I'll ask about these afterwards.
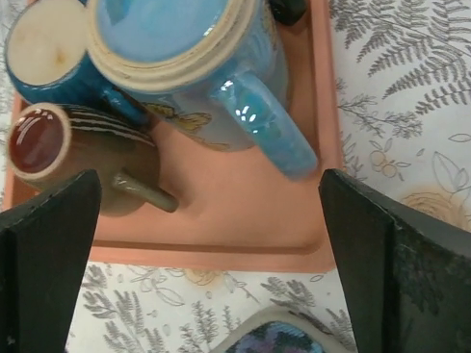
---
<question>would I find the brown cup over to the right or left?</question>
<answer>Left.</answer>
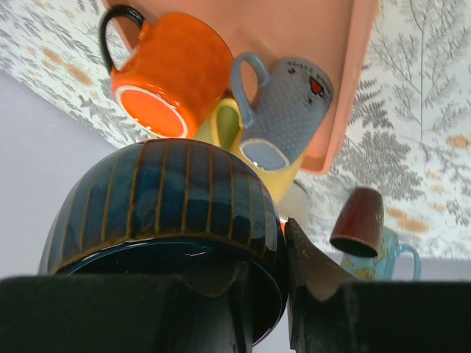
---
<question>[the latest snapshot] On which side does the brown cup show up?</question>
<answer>Right.</answer>
